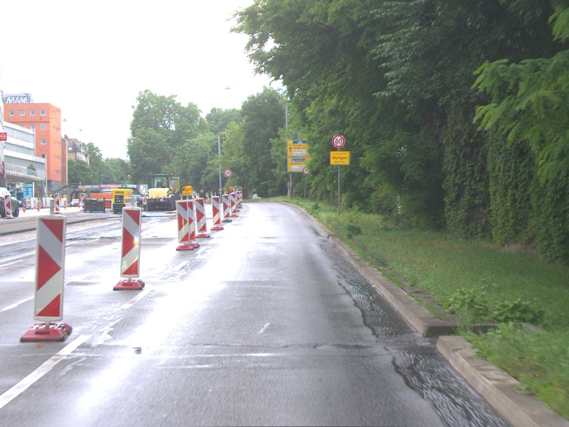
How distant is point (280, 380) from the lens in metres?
9.96

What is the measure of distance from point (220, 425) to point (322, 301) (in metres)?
8.64

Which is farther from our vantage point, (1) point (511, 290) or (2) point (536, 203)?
(2) point (536, 203)

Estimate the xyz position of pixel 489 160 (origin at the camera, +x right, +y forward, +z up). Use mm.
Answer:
(5141, 30469, 1326)

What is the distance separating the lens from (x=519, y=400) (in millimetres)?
8222

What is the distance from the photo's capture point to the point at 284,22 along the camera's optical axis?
33.0m

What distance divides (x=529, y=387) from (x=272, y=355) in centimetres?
341

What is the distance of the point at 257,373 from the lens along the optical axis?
33.7 feet

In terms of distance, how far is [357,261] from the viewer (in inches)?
1008

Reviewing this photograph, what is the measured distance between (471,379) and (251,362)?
2073 mm

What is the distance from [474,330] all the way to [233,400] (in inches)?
130

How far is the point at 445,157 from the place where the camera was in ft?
112

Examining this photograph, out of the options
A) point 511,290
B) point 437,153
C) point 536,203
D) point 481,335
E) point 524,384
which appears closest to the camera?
point 524,384

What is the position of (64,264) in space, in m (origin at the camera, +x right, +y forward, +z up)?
(-2.27, 12.59, -0.53)

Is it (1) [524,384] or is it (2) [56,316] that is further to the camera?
(2) [56,316]

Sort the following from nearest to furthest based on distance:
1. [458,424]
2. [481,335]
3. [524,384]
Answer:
[458,424] → [524,384] → [481,335]

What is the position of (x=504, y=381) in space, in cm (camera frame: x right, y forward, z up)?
(166, 916, -125)

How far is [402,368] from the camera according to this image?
1050 cm

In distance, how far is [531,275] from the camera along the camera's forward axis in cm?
2004

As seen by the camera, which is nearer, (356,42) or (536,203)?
(536,203)

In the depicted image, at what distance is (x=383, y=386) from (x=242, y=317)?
509 cm

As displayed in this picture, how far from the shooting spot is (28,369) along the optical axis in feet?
34.3

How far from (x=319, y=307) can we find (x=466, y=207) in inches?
639
